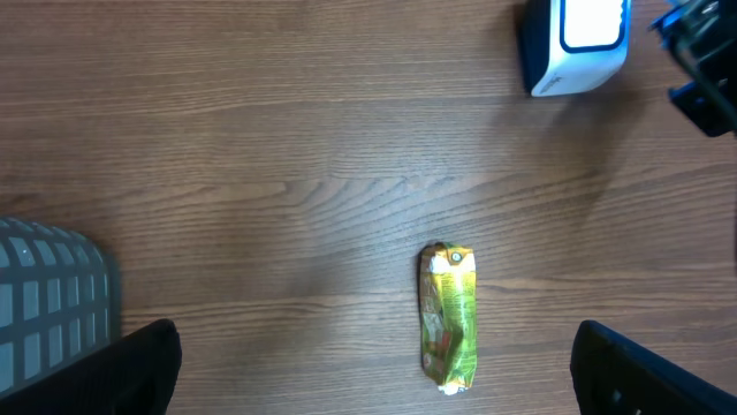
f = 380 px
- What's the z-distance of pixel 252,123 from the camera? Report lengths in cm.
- Estimated at 40.7 cm.
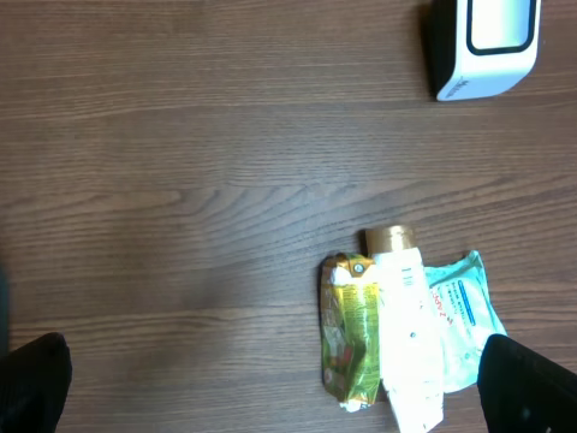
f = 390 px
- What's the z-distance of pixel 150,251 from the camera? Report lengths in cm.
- Estimated at 39.0 cm.
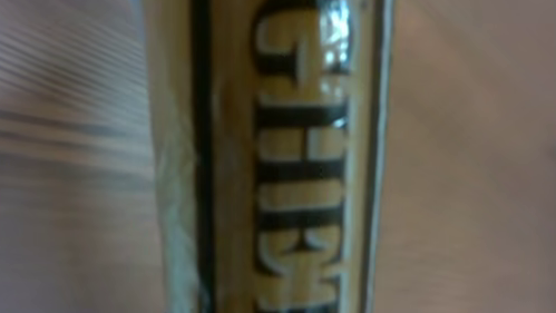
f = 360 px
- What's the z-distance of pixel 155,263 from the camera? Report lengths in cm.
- Estimated at 23.9 cm.
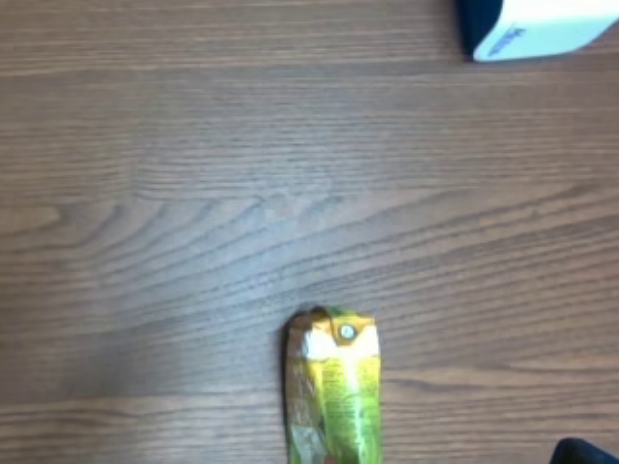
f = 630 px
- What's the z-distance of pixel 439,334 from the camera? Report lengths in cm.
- Estimated at 44.0 cm.
